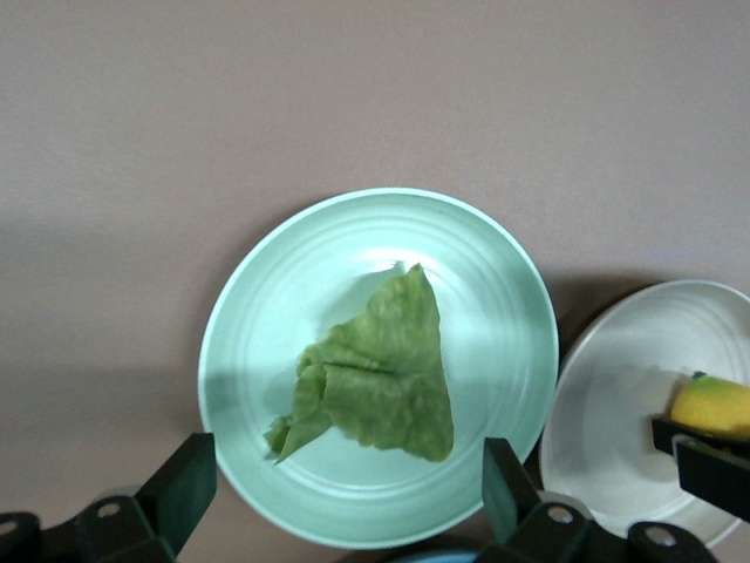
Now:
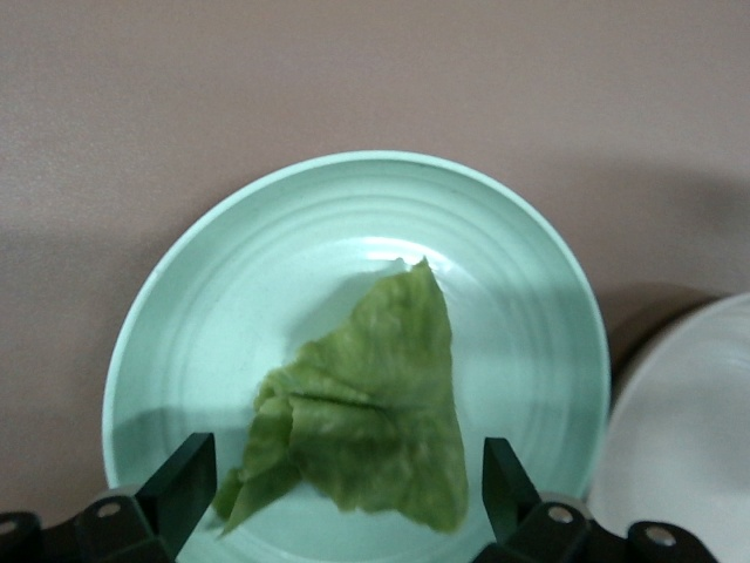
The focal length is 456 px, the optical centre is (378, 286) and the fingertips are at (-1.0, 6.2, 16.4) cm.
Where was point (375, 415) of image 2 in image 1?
[384, 377]
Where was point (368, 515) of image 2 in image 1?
[380, 451]
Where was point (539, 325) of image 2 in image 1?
[507, 309]
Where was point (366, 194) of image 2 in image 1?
[375, 215]
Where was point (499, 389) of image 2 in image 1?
[477, 356]
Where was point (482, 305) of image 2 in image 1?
[463, 294]
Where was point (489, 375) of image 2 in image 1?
[469, 346]
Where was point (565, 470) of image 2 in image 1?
[528, 412]
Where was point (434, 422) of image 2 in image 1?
[427, 382]
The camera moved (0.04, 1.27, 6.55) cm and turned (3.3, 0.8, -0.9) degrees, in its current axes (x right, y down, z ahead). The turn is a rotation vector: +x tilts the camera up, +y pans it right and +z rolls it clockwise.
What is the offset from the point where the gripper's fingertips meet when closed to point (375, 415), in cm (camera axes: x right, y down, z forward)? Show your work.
Match in image 1: (384, 377)
Lens distortion: small, but the point shifts too little to triangulate reliably
Depth ~ 17.8 cm
Right of the camera = (x - centre x) * depth / focal length = (375 - 378) * 17.8 / 456 = -0.1 cm
Down from the camera = (y - centre y) * depth / focal length = (415 - 286) * 17.8 / 456 = 5.0 cm
From the fingertips = (right, down, depth) - fingertips = (-0.1, 5.0, 17.8) - (-1.0, 6.2, 16.4) = (0.9, -1.2, 1.4) cm
Between the fingers? maybe
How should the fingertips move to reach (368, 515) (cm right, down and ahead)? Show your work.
Match in image 1: (380, 451)
Lens distortion: small
Corrected for the turn = (380, 451) rotated by (-3.3, -0.8, 0.9) degrees = (371, 481)
Disparity in y = 481 - 515 = -34 px
Pixels from centre = 481 - 286 = 195 px
Depth = (focal length * move down - pixels from centre * move ahead) / disparity = (456 * 1.27 - 195 * 6.55) / (-34) = (579.12 - 1277.25) / (-34) = -698.13 / (-34) = 20.5 cm
Right of the camera = (x - centre x) * depth / focal length = (368 - 378) * 20.5 / 456 = -0.4 cm
Down from the camera = (y - centre y) * depth / focal length = (515 - 286) * 20.5 / 456 = 10.3 cm
From the fingertips = (right, down, depth) - fingertips = (-0.4, 10.3, 20.5) - (-1.0, 6.2, 16.4) = (0.6, 4.1, 4.1) cm
Between the fingers? no
